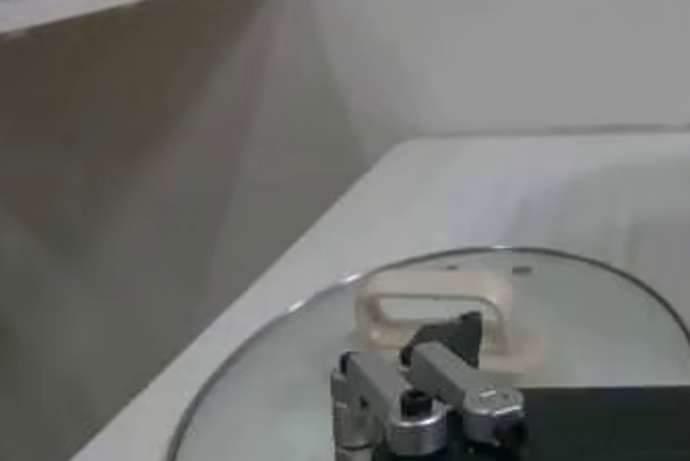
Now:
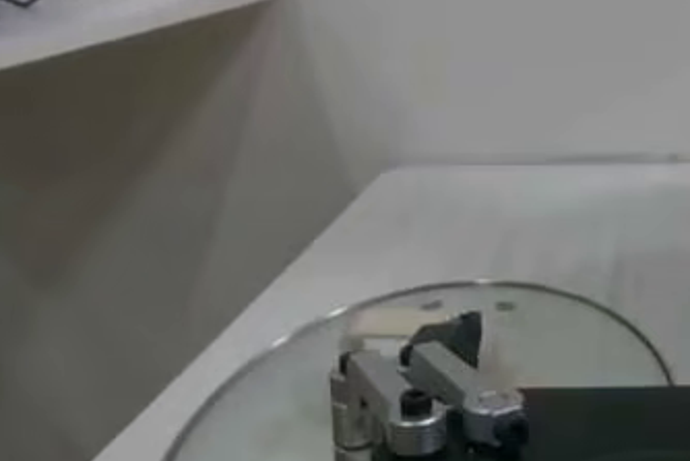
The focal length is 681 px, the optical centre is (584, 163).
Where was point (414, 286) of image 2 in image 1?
[429, 252]
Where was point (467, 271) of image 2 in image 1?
[484, 238]
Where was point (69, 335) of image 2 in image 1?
[90, 309]
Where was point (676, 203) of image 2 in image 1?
out of view
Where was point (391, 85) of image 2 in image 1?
[404, 55]
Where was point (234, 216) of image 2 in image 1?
[249, 189]
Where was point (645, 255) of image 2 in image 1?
[663, 220]
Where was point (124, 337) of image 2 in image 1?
[144, 311]
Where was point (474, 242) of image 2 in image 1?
[489, 210]
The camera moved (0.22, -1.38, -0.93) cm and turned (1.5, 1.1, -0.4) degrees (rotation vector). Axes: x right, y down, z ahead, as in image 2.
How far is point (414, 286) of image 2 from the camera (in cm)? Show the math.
Same point in image 1: (429, 252)
Lens distortion: small
With the camera's turn undone = (429, 252) rotated by (-1.5, -1.1, 0.4) degrees = (414, 270)
Parallax in y = 270 - 286 = -16 px
Pixels from centre = 270 - 163 = 107 px
Depth = (focal length · move down - pixels from centre · move ahead) / parallax = (681 · (-1.38) - 107 · (-0.93)) / (-16) = (-939.78 - (-99.51)) / (-16) = -840.27 / (-16) = 52.5 cm
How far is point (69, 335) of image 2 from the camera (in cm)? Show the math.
Same point in image 1: (90, 309)
Lens distortion: too large to triangulate
Estimated depth ≈ 93.1 cm
